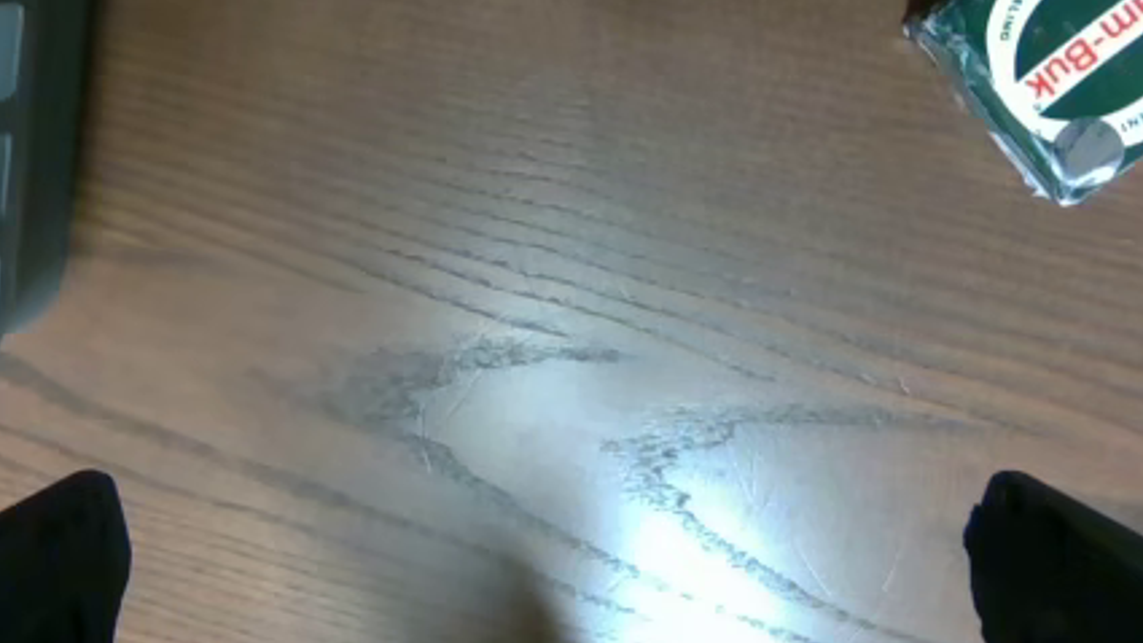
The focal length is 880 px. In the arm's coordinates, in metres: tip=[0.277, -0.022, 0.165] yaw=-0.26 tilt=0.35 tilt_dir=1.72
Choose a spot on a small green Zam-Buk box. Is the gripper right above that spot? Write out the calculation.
Small green Zam-Buk box: pixel (1109, 30)
Going straight down, the gripper lands at: (618, 247)
Error right in the image ≈ 0.122 m
Error up in the image ≈ 0.063 m
Image right, in the arm's axes = (cos(yaw), sin(yaw)) = (cos(-0.26), sin(-0.26)) = (0.966, -0.257)
Image up, in the arm's axes = (-sin(yaw), cos(yaw)) = (0.257, 0.966)
Move = error right × image right + error up × image up = 0.122 × (0.966, -0.257) + 0.063 × (0.257, 0.966) = (0.134, 0.030) m
Goal = tip + move = (0.277, -0.022) + (0.134, 0.030) = (0.411, 0.008) m
Length of the move = √(0.134² + 0.030²) = 0.137 m
Lined up (within 0.02 m)? 0.137 ≥ 0.02, so no
